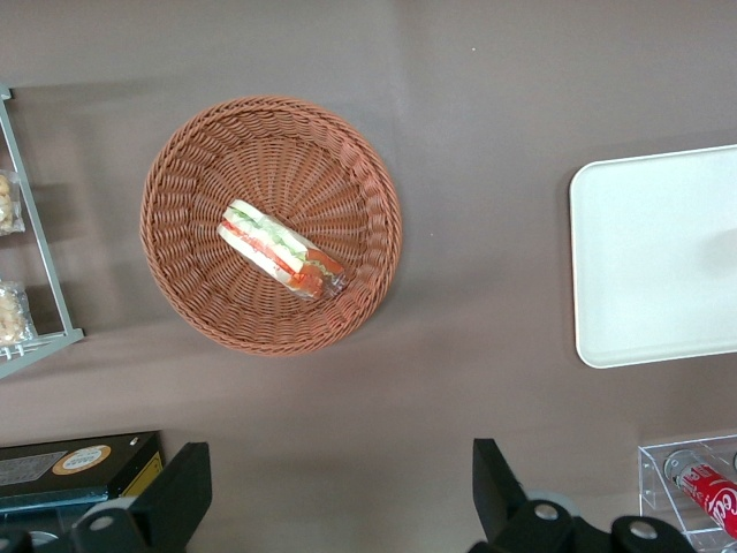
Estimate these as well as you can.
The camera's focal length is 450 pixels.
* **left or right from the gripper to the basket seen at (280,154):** left
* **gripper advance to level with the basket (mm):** 394
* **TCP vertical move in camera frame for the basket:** up
